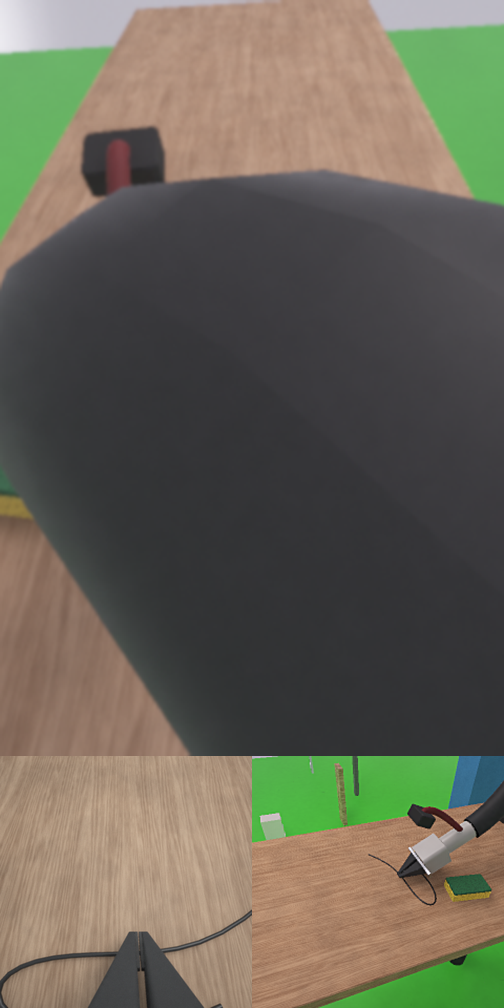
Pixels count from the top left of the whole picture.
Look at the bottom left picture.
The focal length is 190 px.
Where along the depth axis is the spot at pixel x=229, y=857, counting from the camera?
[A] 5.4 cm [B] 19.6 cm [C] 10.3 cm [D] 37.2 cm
B
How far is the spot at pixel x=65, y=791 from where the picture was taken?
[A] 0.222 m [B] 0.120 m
A
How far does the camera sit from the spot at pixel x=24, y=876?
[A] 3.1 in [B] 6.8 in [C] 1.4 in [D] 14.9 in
B
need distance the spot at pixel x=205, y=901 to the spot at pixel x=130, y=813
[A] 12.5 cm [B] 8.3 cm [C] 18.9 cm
A
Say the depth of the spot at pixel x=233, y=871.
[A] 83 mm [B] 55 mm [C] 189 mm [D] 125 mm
C
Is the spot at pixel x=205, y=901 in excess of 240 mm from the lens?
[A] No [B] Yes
A
